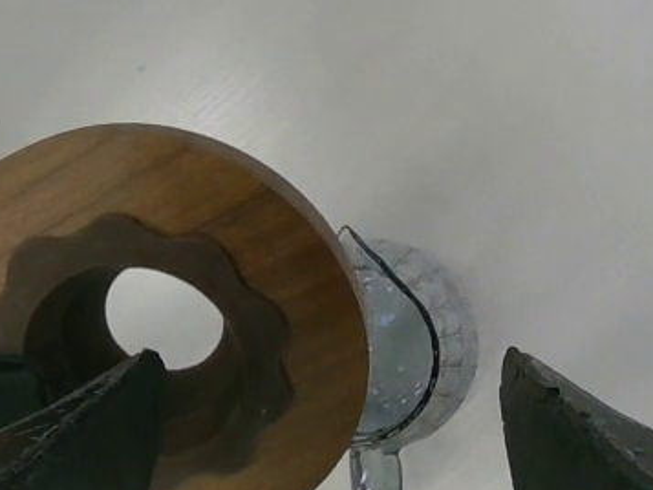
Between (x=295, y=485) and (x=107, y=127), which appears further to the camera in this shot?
(x=295, y=485)

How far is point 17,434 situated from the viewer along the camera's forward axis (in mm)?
98

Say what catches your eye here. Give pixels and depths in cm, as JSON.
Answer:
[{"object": "pitcher", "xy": [410, 355], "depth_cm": 29.3}]

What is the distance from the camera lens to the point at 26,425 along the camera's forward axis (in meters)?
0.10

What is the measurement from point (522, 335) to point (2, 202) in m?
0.29

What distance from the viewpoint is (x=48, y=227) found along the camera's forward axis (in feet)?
0.47

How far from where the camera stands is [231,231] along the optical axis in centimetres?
14.4

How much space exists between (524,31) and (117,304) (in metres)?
0.28

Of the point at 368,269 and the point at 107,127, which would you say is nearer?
the point at 107,127

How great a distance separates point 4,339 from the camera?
0.499ft

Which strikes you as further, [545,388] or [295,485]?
[295,485]

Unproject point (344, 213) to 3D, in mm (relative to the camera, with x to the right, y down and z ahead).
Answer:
(11, -18, 400)

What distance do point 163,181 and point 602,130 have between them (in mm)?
299

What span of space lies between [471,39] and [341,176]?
0.339 ft

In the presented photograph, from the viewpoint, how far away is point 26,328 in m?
0.15

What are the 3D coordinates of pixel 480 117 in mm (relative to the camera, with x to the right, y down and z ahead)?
(84, -69, 390)

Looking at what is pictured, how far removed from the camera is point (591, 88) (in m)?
0.38

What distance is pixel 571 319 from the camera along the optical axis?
0.37 metres
